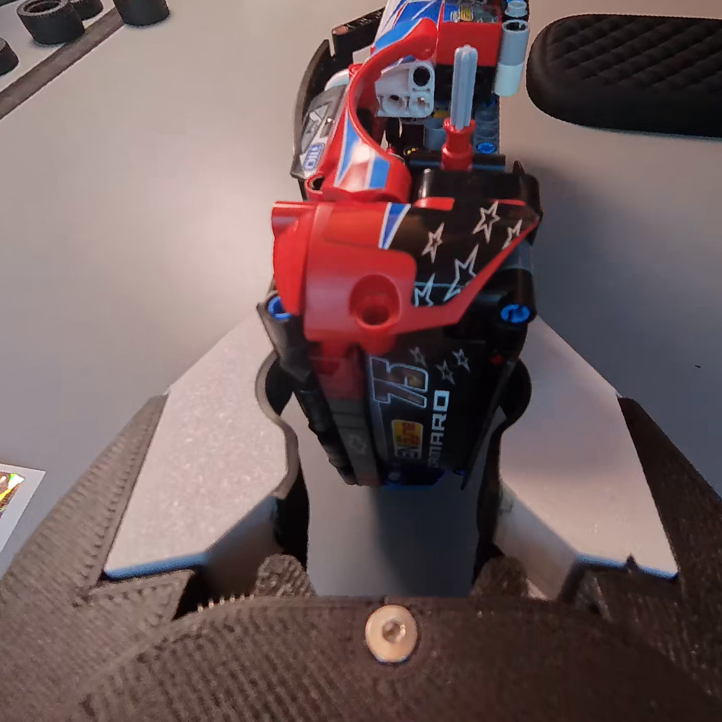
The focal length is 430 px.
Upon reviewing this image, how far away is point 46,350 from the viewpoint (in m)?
0.227

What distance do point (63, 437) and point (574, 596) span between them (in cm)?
21.3

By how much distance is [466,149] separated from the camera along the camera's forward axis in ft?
0.330

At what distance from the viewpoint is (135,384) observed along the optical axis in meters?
0.213

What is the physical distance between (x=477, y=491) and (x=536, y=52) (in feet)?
1.039

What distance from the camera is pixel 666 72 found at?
26.5cm

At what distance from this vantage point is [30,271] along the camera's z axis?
0.255m

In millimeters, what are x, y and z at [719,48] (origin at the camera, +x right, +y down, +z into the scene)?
(255, -222, 275)

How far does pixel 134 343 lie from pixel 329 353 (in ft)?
0.565

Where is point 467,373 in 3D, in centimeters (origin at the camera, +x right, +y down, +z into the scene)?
(2.2, 0.3, 8.8)

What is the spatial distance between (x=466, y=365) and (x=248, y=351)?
53mm

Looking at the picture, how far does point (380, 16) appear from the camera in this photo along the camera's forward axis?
14.7 centimetres

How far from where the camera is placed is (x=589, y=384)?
91mm

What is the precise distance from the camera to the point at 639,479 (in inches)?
2.80

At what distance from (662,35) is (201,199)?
34.8 centimetres

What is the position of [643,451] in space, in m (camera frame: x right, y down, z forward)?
(0.052, 0.017, 0.076)

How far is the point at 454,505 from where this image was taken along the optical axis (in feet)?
0.560
